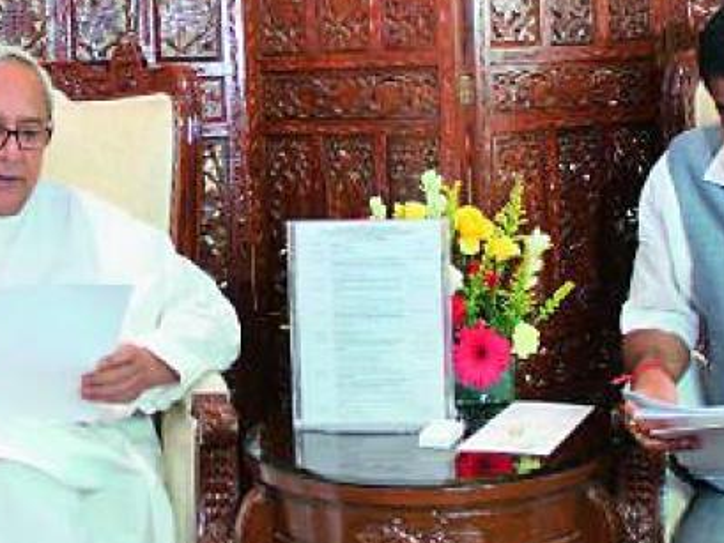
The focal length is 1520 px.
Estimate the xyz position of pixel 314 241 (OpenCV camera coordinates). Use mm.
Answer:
(-73, -46, 2337)

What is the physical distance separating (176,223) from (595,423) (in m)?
0.79

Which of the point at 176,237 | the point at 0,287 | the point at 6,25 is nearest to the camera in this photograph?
the point at 0,287

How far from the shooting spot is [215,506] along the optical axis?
2.09 meters

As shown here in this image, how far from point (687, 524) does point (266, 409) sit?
131 cm

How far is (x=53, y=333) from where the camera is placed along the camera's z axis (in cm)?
206

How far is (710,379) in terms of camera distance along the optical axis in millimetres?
2090

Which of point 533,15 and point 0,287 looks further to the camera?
point 533,15

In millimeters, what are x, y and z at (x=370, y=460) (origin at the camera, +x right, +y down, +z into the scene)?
(13, 275, 2210)

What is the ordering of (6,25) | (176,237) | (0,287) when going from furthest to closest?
(6,25) → (176,237) → (0,287)

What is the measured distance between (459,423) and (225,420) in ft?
1.39

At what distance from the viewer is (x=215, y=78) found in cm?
305

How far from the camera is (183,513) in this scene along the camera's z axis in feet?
7.00

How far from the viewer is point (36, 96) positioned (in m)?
2.20

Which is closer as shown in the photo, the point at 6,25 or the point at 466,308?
the point at 466,308

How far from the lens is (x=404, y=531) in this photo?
2116 mm

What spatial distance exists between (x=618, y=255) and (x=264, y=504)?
1.10m

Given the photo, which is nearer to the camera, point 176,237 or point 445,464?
point 445,464

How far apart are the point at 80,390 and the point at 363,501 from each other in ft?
1.38

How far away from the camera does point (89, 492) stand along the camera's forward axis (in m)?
2.08

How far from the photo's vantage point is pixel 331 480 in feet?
7.03

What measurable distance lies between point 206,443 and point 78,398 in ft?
0.64

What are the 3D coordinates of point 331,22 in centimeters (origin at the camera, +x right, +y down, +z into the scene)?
(-6, -50, 306)
